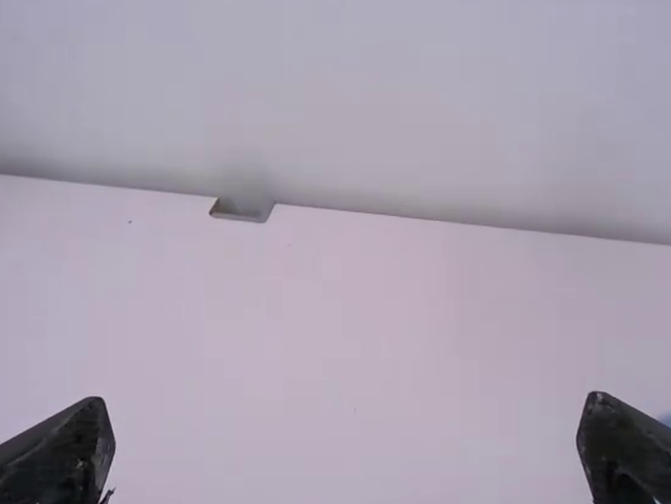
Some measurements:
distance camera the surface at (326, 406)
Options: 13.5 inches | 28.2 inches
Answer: 13.5 inches
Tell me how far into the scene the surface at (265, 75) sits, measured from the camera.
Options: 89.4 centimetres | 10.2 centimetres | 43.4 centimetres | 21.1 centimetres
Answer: 43.4 centimetres
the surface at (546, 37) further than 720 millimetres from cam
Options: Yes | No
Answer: No
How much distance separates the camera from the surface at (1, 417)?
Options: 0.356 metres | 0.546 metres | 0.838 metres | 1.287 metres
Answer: 0.356 metres
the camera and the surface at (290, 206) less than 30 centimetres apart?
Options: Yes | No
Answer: No
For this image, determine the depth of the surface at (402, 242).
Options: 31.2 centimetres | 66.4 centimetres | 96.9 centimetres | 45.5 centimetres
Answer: 45.5 centimetres
